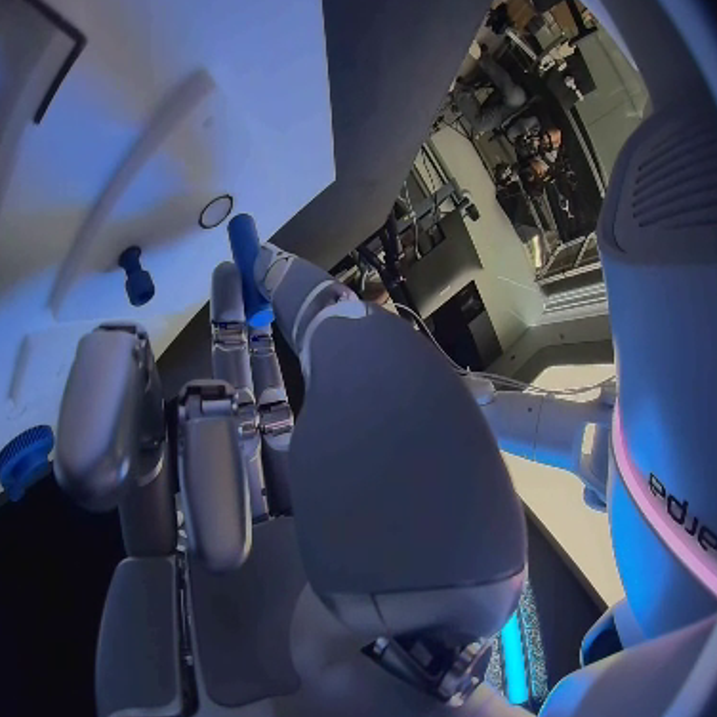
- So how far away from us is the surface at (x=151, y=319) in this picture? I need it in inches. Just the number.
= 6.0
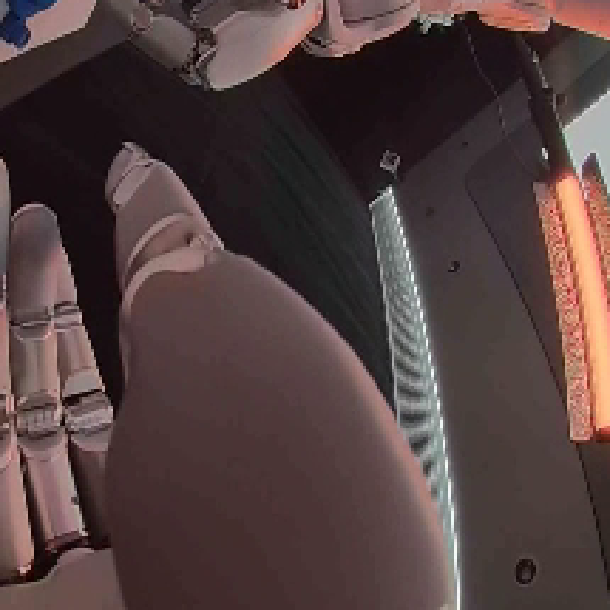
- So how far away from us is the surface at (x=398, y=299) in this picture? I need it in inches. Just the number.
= 107.3
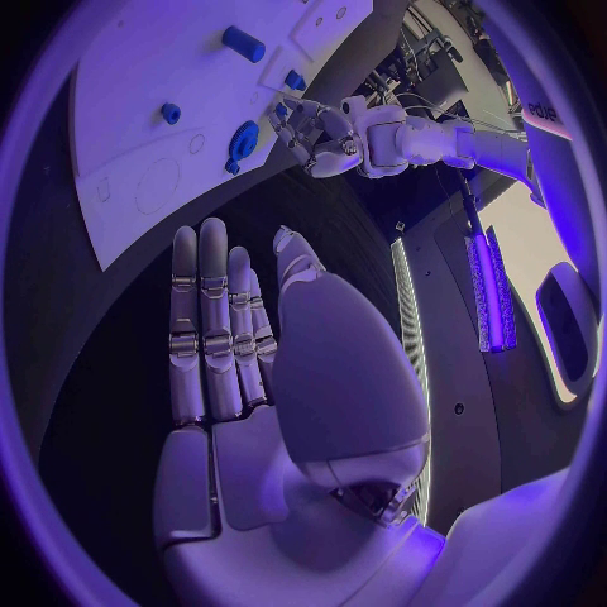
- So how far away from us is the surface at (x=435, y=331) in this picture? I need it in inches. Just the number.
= 62.3
